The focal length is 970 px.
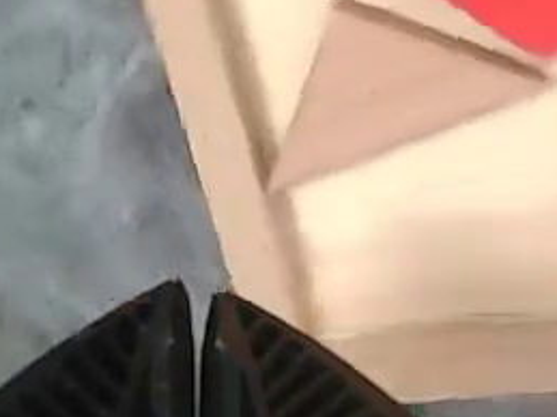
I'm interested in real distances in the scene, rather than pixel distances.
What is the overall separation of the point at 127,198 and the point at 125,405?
0.268 ft

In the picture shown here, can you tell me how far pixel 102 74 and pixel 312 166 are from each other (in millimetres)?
41

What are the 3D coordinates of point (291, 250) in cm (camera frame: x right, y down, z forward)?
(0.2, 0.8, 17.9)

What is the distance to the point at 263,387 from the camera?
0.365ft

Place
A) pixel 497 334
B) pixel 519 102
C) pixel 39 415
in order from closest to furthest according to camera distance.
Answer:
pixel 39 415
pixel 519 102
pixel 497 334

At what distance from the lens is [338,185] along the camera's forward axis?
173mm

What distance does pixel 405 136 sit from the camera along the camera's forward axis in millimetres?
160

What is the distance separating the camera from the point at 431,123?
6.23 inches

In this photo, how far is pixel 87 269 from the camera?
191mm

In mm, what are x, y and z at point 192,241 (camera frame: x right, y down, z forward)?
(-16, 6, 185)

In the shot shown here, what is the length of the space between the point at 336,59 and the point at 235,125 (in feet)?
0.066

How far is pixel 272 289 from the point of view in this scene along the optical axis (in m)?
0.179

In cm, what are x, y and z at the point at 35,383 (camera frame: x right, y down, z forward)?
(-2.6, 1.9, 10.5)

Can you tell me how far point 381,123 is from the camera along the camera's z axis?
160 mm

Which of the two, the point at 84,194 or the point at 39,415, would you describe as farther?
the point at 84,194

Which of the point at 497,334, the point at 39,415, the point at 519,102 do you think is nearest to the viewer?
the point at 39,415

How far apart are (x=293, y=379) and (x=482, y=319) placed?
0.261 feet

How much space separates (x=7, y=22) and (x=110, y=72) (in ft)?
0.064

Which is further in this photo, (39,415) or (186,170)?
(186,170)

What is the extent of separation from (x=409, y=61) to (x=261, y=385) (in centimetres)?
6.7

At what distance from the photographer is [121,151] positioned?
17.7 cm

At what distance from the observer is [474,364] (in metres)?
0.180
